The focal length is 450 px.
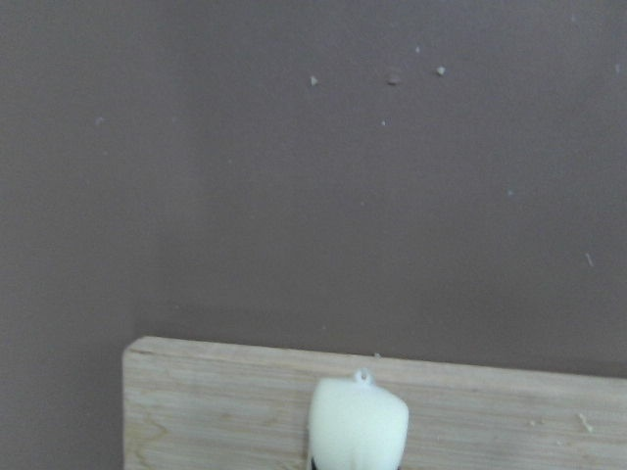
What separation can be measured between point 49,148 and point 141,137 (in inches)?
1.75

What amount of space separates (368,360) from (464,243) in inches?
2.46

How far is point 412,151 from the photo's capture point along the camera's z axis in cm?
18.6

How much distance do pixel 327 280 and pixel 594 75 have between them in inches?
5.22

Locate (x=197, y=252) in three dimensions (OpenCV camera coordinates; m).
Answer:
(-0.052, 0.008, 0.201)

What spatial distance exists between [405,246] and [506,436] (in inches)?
3.26

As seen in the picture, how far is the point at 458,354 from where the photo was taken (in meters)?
0.192

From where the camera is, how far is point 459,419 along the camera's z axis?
17.5 centimetres

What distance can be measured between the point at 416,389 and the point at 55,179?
18.2 centimetres

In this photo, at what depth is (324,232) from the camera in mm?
194

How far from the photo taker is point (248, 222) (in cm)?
19.7

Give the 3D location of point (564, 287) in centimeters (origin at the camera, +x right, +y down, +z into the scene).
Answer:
(10.2, 2.2, 18.4)

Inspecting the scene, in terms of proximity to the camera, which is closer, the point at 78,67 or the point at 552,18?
the point at 552,18

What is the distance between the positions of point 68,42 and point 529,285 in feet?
0.731

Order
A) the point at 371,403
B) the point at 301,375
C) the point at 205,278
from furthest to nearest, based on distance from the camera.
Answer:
1. the point at 205,278
2. the point at 301,375
3. the point at 371,403

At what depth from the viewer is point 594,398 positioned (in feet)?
0.555

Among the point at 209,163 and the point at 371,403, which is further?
the point at 209,163

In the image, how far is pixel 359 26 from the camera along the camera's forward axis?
0.600 feet

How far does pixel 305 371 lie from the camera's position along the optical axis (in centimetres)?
18.1

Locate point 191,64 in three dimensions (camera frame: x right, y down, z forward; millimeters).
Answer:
(-52, -72, 193)

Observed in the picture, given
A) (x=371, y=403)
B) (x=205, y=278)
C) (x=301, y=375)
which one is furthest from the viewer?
(x=205, y=278)

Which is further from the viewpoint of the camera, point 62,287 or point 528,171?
point 62,287

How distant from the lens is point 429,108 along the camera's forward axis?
18.3cm
